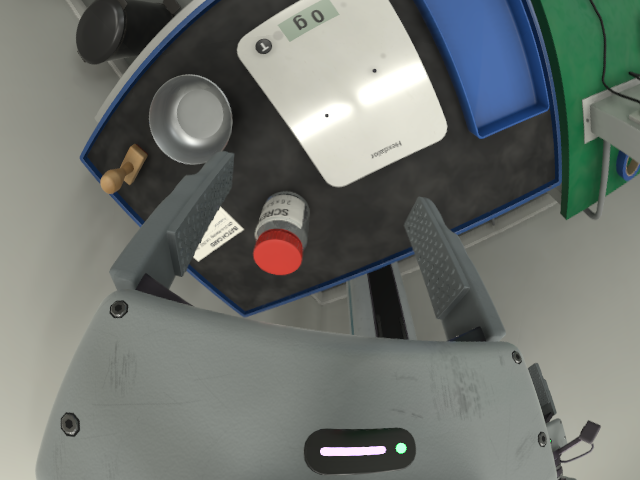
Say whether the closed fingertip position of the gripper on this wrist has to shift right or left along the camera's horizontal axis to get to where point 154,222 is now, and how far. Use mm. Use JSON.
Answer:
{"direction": "left", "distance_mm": 58}

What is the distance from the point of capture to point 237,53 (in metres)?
0.225

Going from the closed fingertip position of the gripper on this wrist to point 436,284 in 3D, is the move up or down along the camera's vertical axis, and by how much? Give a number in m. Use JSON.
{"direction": "down", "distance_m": 0.048}

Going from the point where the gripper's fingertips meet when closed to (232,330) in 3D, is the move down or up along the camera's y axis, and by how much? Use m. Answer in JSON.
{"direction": "down", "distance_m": 0.044}

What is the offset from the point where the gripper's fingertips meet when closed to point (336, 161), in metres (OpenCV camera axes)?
(0.017, -0.067, 0.165)

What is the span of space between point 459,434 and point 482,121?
359mm

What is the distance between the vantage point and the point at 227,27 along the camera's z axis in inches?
8.50

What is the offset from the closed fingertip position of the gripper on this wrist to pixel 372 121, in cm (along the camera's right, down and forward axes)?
(5.6, -10.7, 13.2)

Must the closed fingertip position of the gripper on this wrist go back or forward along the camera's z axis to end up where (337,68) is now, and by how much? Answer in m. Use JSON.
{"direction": "forward", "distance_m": 0.094}

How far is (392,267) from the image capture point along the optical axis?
96.6cm

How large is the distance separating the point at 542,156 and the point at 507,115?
0.111 meters

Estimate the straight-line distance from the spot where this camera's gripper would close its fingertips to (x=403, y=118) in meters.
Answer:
0.193

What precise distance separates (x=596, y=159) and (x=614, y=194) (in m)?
1.309

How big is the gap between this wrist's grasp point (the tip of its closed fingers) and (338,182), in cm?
19.0

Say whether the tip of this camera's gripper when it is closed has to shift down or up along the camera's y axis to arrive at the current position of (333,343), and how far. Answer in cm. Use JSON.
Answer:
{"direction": "down", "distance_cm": 4.7}

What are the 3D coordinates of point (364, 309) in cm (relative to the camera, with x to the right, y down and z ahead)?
(13.7, 21.3, 78.2)

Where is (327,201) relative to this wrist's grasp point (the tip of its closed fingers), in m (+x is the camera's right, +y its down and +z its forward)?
(0.007, -0.026, 0.222)

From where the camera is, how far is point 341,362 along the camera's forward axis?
0.044m

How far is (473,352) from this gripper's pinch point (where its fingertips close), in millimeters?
112

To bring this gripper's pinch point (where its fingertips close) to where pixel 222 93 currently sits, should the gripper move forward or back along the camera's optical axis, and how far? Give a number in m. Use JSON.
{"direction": "forward", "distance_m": 0.090}
